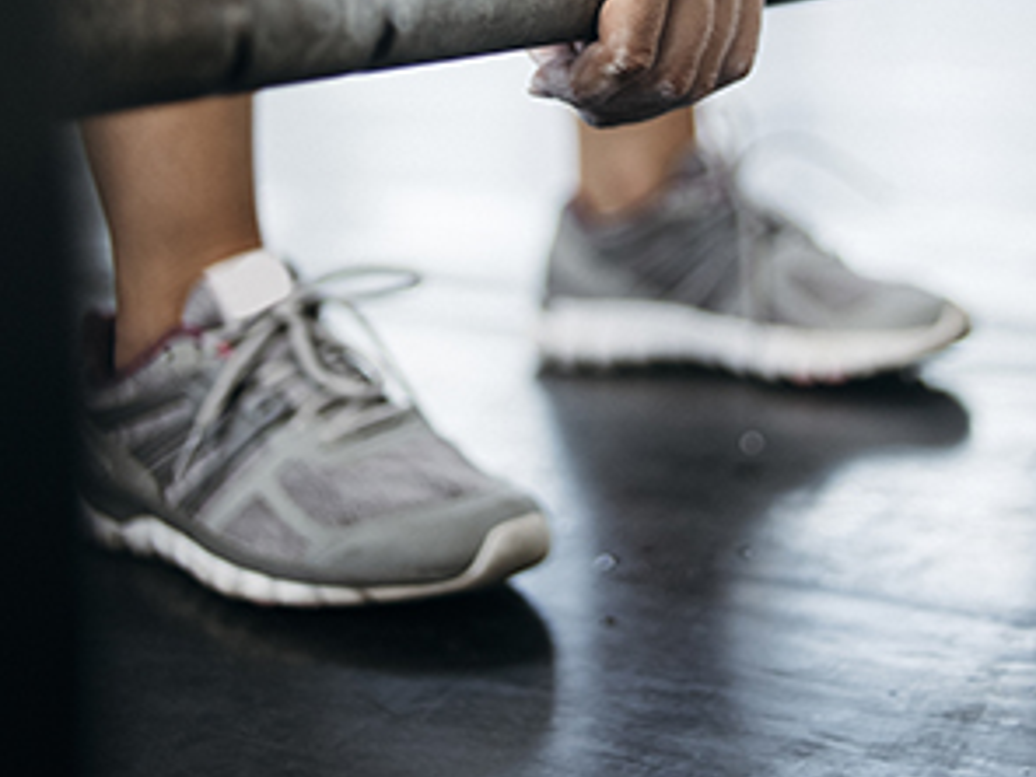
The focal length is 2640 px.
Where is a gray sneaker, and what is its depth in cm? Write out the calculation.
Position in the image: (288, 460)
Edges: (99, 379), (537, 561)
Size in the image = √((537 − 99)² + (561 − 379)²) = 474 px
Real size ≈ 20.6 cm
Distance = focal length × real size / size in the image = 2640 × 20.6 / 474 = 114.7 cm
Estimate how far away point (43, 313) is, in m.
0.664
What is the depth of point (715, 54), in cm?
92.4
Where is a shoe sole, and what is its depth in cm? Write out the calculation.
Position in the image: (271, 589)
Edges: (96, 540), (537, 561)
Size in the image = √((537 − 96)² + (561 − 540)²) = 441 px
Real size ≈ 18.5 cm
Distance = focal length × real size / size in the image = 2640 × 18.5 / 441 = 110.7 cm
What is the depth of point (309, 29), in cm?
80.7
